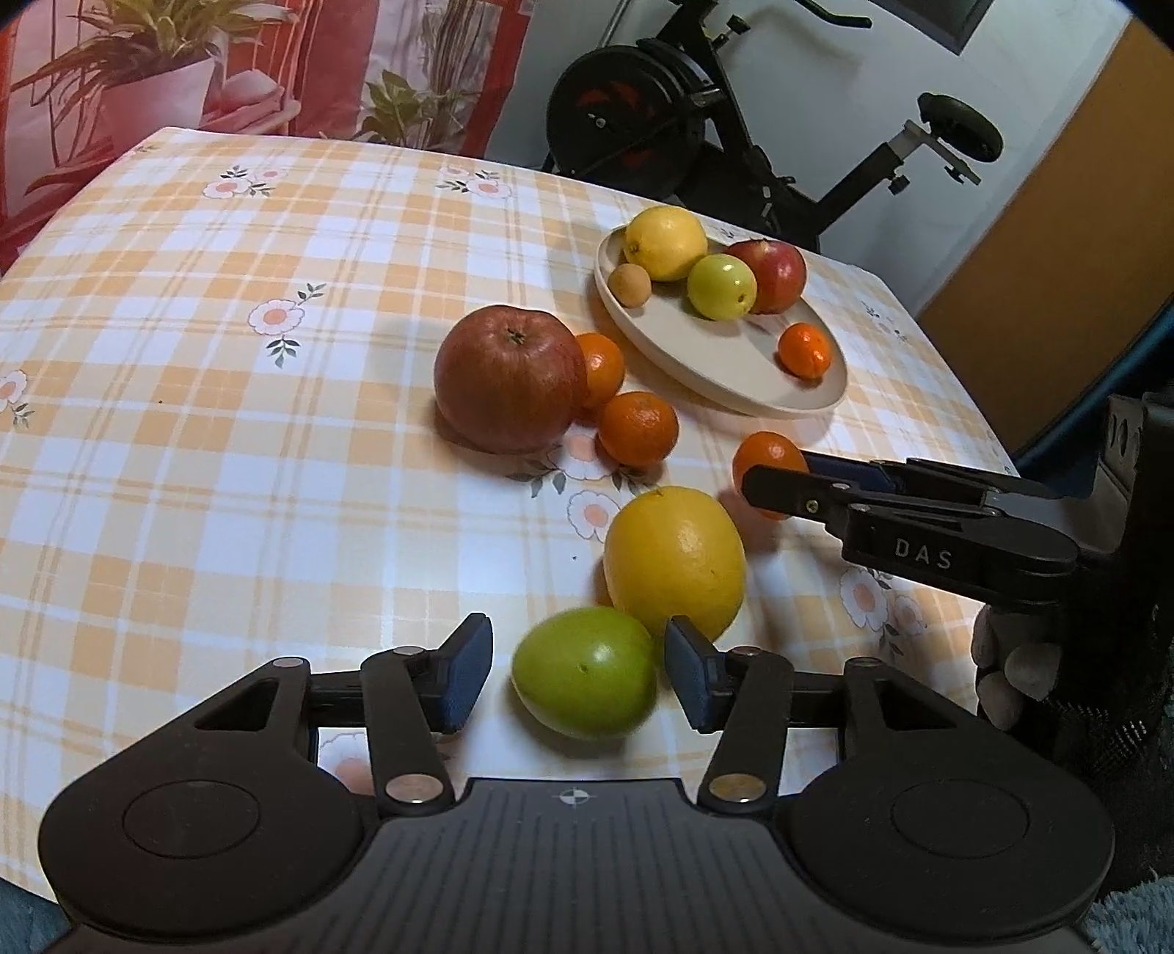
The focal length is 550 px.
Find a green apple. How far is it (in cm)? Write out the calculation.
Pixel: (585, 667)
Edges: (511, 673), (655, 673)
Size in the image = 655 - 511 = 144 px
Actual size ~ 4.3 cm
Distance = focal length * actual size / size in the image = 550 * 4.3 / 144 = 16.4 cm
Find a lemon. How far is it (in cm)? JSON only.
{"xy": [674, 558], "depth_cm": 18.3}
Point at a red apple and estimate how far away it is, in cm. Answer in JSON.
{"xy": [776, 263], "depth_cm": 34.8}
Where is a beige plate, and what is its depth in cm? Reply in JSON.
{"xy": [727, 362], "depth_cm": 34.0}
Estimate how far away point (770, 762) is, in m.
0.066
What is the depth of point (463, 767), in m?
0.167
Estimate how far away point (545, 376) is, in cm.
21.1
